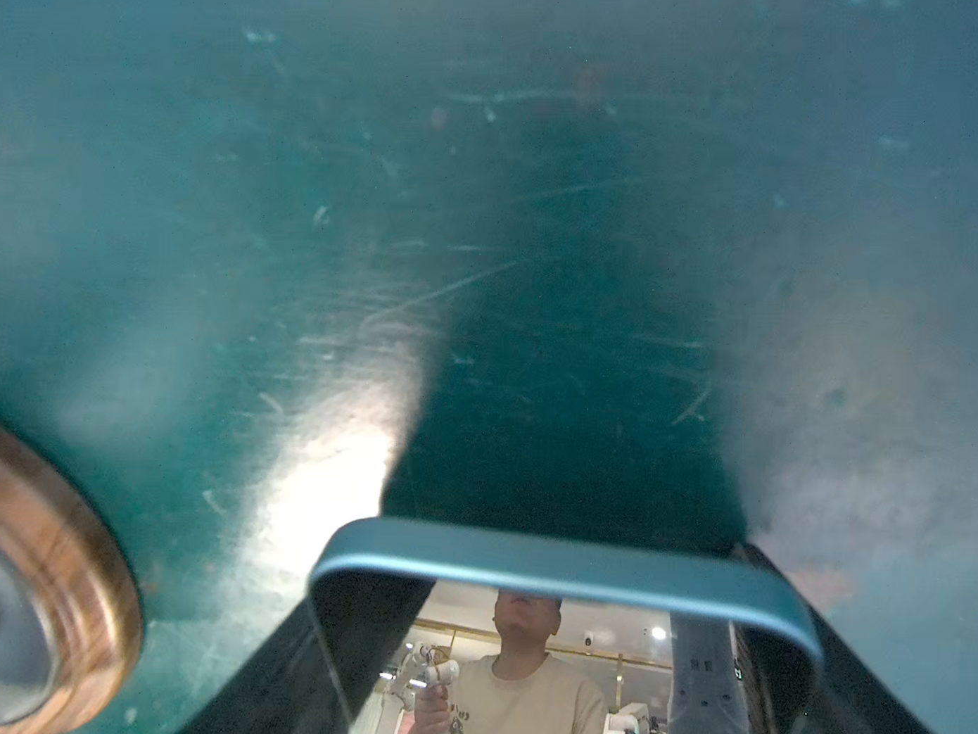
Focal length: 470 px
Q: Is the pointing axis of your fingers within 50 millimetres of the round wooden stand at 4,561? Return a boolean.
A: False
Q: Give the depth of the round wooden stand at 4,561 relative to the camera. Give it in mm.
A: 100
